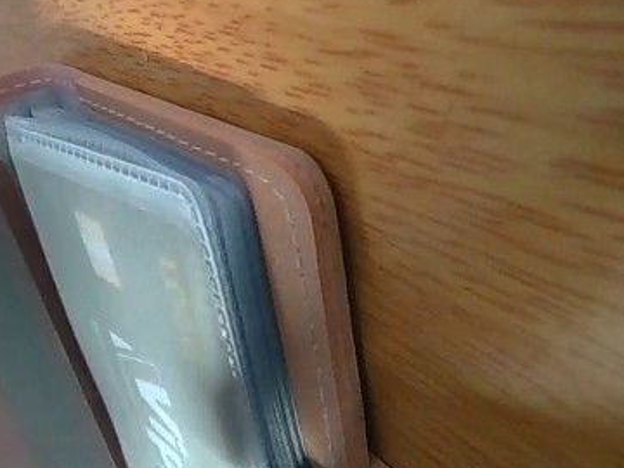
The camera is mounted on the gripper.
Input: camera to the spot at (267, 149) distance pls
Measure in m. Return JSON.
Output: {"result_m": 0.067}
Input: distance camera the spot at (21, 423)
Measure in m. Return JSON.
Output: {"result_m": 0.127}
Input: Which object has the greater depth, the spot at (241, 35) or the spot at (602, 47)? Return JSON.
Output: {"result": "spot at (241, 35)"}
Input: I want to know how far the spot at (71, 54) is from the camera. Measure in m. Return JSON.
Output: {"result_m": 0.108}
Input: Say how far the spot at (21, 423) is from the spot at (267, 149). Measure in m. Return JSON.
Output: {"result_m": 0.092}
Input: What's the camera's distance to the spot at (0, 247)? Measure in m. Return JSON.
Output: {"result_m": 0.114}
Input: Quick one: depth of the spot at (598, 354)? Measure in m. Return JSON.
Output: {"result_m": 0.049}
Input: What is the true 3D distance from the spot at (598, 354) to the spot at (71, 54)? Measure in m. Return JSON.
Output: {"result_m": 0.091}
